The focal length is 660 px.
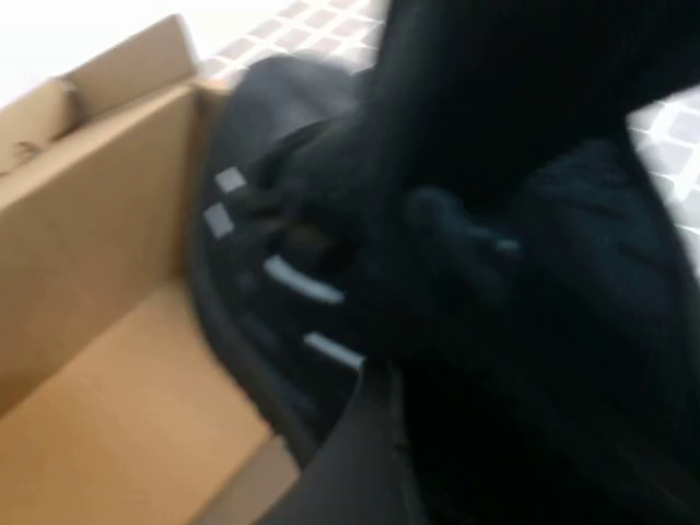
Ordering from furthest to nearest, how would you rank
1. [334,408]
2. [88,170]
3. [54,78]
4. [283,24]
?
[283,24]
[54,78]
[88,170]
[334,408]

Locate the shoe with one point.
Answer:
(286, 275)

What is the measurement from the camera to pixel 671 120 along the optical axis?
55.6cm

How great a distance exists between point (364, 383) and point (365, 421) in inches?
0.55

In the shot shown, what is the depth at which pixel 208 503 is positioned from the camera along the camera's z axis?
363mm

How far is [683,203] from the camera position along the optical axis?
1.624 feet

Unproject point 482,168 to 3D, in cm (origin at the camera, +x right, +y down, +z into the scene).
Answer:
(2.3, -1.8, 11.1)

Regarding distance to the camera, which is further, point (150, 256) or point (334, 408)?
point (150, 256)

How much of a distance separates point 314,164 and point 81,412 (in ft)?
1.140

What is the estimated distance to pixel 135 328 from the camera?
0.452 metres

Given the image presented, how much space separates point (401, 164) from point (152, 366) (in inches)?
14.09

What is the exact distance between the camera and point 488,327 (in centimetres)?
11.1

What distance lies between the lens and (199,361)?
17.00 inches

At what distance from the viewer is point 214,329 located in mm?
162

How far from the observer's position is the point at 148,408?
16.16 inches

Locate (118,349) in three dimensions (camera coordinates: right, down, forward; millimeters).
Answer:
(-151, 48, 442)

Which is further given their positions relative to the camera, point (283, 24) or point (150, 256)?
point (283, 24)

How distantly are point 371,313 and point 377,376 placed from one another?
0.060 feet
